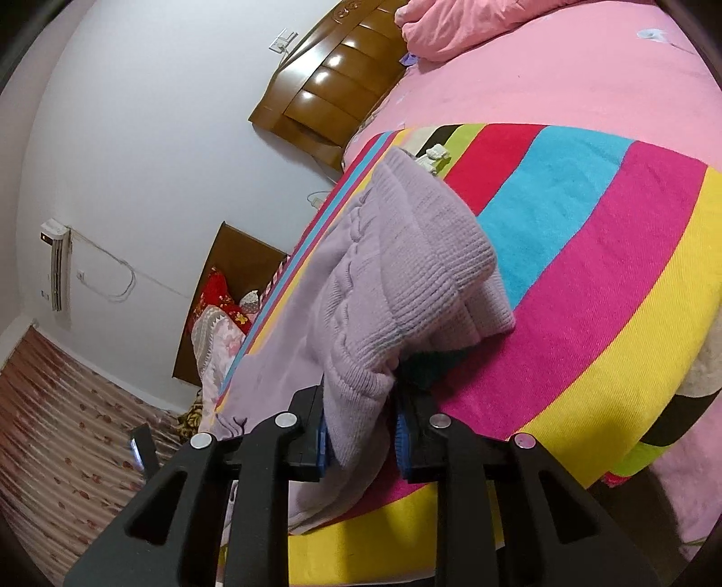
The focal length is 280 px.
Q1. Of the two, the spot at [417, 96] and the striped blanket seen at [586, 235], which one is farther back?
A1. The spot at [417, 96]

